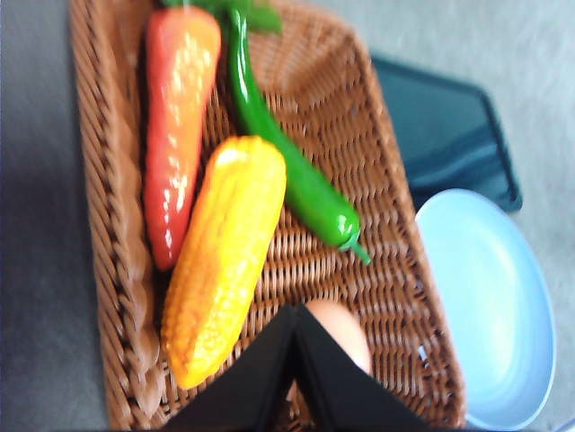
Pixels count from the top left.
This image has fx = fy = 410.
1. From where the camera sits, does the point at 526,318 lie nearer than the point at 325,89?
no
2. Which sits further from the lens, the small brownish-pink egg located at 341,330 or the dark woven wicker basket located at 118,271? Use a full sentence.
Between the dark woven wicker basket located at 118,271 and the small brownish-pink egg located at 341,330, the object deeper in the scene is the small brownish-pink egg.
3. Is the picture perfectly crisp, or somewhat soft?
Somewhat soft and blurry
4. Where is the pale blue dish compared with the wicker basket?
The pale blue dish is next to the basket, on its right side.
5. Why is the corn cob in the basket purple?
It isn't purple; it's yellow.
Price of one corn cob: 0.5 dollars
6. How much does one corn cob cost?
One corn cob costs 0.5 dollars.
7. closer to camera: the point at 145,390 or the point at 212,371? Use a full sentence.
From the camera's viewpoint, the closer of the point at 145,390 and the point at 212,371 is the point at 145,390.
